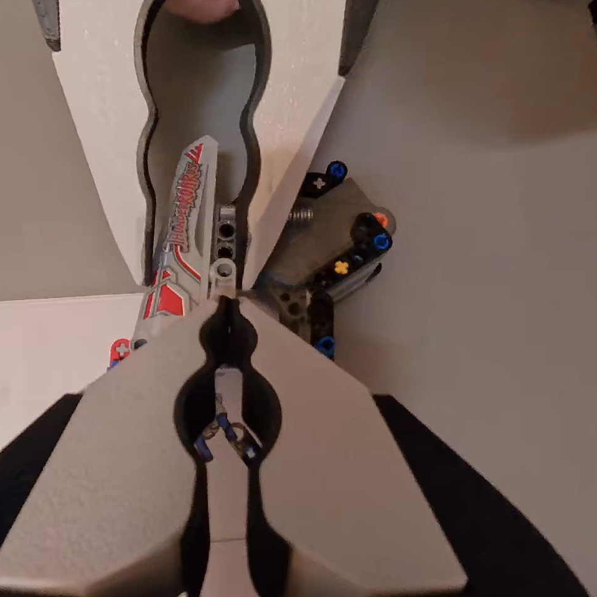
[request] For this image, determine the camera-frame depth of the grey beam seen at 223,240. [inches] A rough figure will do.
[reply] 7 inches
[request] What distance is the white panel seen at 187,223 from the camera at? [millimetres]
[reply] 162 millimetres
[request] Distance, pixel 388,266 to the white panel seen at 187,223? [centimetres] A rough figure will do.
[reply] 10 centimetres
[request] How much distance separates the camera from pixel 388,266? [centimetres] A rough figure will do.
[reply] 22 centimetres
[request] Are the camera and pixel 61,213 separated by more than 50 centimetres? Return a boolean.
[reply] False
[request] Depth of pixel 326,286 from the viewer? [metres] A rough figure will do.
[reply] 0.17 metres
